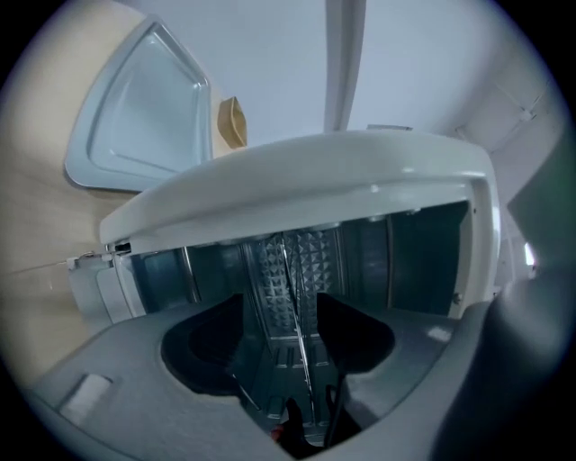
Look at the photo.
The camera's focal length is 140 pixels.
1. Between the point at [173, 141] and the point at [262, 283], how far is it (mm)?
315 mm
2. Between the point at [267, 313] and the point at [315, 103], how far is it (mm)?
1382 mm
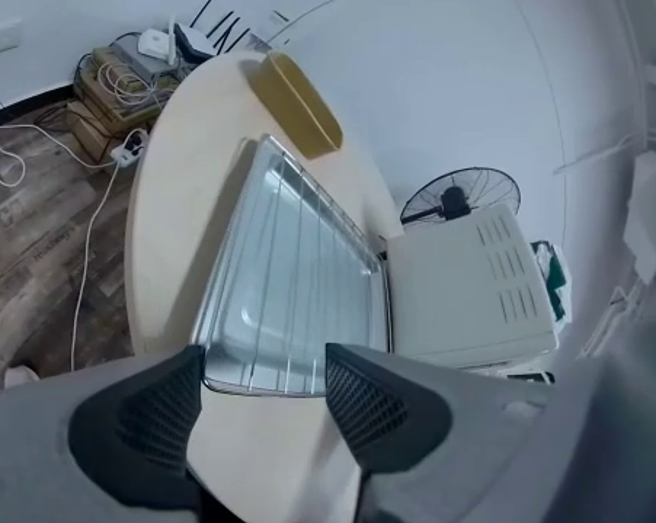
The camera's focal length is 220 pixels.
3. Between the point at [416, 352] and the point at [352, 199], how far is it (mm)?
290 mm
4. Between the point at [298, 230] and the point at [261, 143], how far is it (mm)?
98 mm
